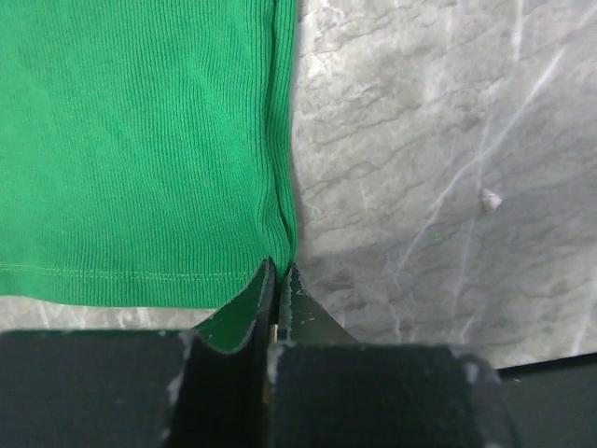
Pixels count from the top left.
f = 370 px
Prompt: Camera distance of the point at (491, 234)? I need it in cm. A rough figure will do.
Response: around 14 centimeters

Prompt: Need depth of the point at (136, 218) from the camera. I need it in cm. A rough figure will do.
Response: around 16 centimeters

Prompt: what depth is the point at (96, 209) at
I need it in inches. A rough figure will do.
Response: around 6 inches

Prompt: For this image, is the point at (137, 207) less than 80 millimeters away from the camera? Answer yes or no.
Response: no

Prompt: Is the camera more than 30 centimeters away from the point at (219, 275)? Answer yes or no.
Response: no

